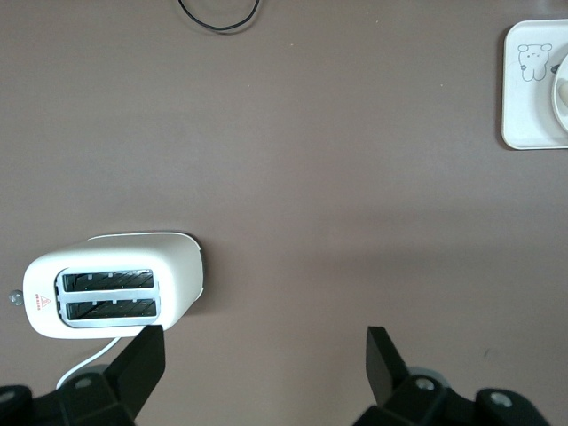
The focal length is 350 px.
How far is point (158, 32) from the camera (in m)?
0.608
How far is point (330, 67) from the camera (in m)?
0.614
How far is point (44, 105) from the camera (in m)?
0.615
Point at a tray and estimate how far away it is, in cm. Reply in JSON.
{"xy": [535, 43], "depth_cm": 61.1}
